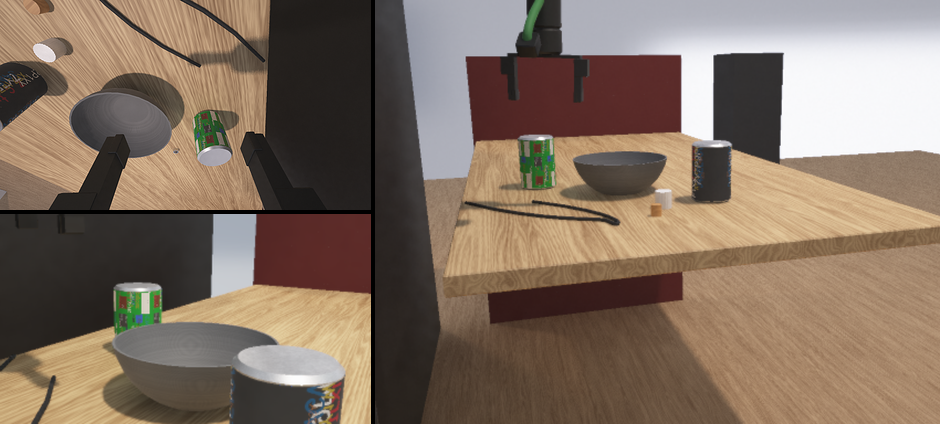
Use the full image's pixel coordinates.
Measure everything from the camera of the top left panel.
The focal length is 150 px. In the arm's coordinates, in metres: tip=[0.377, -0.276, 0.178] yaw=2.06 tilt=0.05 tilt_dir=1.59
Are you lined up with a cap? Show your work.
Cap: at (50, 50)
Going straight down, the gripper lands at: (179, 58)
Gap right in the picture ≈ -0.198 m
Gap up in the picture ≈ 0.033 m
Picture right, in the arm's axes = (cos(yaw), sin(yaw)) = (cos(2.06), sin(2.06)) = (-0.470, 0.883)
Picture up, in the arm's axes = (-sin(yaw), cos(yaw)) = (-0.883, -0.470)
Move = gap right × picture right + gap up × picture up = -0.198 × (-0.470, 0.883) + 0.033 × (-0.883, -0.470) = (0.064, -0.190) m
New position = tip + move = (0.377, -0.276) + (0.064, -0.190) = (0.441, -0.466) m
Length of the move = √(0.064² + (-0.190)²) = 0.200 m
Lined up (within 0.02 m)? 0.200 ≥ 0.02, so no
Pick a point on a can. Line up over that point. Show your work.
Can: at (211, 139)
Going straight down, the gripper lands at: (179, 58)
Gap right in the picture ≈ 0.057 m
Gap up in the picture ≈ -0.133 m
Picture right, in the arm's axes = (cos(yaw), sin(yaw)) = (cos(2.06), sin(2.06)) = (-0.470, 0.883)
Picture up, in the arm's axes = (-sin(yaw), cos(yaw)) = (-0.883, -0.470)
Move = gap right × picture right + gap up × picture up = 0.057 × (-0.470, 0.883) + (-0.133) × (-0.883, -0.470) = (0.091, 0.113) m
New position = tip + move = (0.377, -0.276) + (0.091, 0.113) = (0.468, -0.163) m
Length of the move = √(0.091² + 0.113²) = 0.145 m
Lined up before moving (within 0.02 m)? 0.145 ≥ 0.02, so no
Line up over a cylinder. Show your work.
Cylinder: at (36, 7)
Going straight down, the gripper lands at: (179, 58)
Gap right in the picture ≈ -0.191 m
Gap up in the picture ≈ 0.087 m
Picture right, in the arm's axes = (cos(yaw), sin(yaw)) = (cos(2.06), sin(2.06)) = (-0.470, 0.883)
Picture up, in the arm's axes = (-sin(yaw), cos(yaw)) = (-0.883, -0.470)
Move = gap right × picture right + gap up × picture up = -0.191 × (-0.470, 0.883) + 0.087 × (-0.883, -0.470) = (0.013, -0.210) m
New position = tip + move = (0.377, -0.276) + (0.013, -0.210) = (0.390, -0.486) m
Length of the move = √(0.013² + (-0.210)²) = 0.210 m
Lined up before moving (within 0.02 m)? 0.210 ≥ 0.02, so no
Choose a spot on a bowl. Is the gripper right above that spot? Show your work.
Bowl: at (121, 120)
Going straight down, the gripper lands at: (179, 58)
Gap right in the picture ≈ -0.146 m
Gap up in the picture ≈ -0.149 m
Picture right, in the arm's axes = (cos(yaw), sin(yaw)) = (cos(2.06), sin(2.06)) = (-0.470, 0.883)
Picture up, in the arm's axes = (-sin(yaw), cos(yaw)) = (-0.883, -0.470)
Move = gap right × picture right + gap up × picture up = -0.146 × (-0.470, 0.883) + (-0.149) × (-0.883, -0.470) = (0.200, -0.059) m
New position = tip + move = (0.377, -0.276) + (0.200, -0.059) = (0.577, -0.335) m
Length of the move = √(0.200² + (-0.059)²) = 0.209 m
Lined up (within 0.02 m)? 0.209 ≥ 0.02, so no
